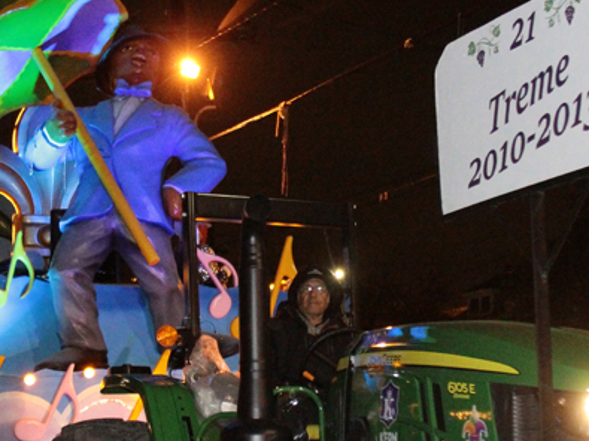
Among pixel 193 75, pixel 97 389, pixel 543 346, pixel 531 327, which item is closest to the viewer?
pixel 543 346

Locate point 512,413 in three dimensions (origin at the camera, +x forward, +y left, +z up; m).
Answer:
(4.04, -0.79, -0.70)

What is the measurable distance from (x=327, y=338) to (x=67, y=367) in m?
3.33

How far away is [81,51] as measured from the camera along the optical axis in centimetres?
853

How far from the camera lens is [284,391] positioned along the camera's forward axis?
15.3 ft

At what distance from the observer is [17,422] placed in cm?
794

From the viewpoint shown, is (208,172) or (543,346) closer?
(543,346)

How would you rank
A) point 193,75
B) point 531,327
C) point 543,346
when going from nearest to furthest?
point 543,346 → point 531,327 → point 193,75

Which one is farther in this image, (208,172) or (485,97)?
(208,172)

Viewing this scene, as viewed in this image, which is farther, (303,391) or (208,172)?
(208,172)

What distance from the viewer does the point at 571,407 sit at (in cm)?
395

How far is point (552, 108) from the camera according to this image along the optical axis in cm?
367

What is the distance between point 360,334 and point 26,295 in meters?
4.08

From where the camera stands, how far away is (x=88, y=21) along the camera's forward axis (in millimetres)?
8324

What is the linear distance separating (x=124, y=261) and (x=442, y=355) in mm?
5231

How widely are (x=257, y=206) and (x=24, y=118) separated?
5399 mm

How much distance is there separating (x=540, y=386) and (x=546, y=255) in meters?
0.46

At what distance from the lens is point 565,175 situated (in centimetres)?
358

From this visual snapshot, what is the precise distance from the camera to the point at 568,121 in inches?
141

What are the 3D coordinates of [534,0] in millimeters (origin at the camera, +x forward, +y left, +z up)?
(3791, -802, 735)

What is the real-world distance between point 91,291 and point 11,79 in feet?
5.52

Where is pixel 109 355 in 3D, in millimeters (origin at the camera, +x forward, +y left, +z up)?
(8572, 1435, -1047)

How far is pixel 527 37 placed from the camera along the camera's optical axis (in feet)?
12.6
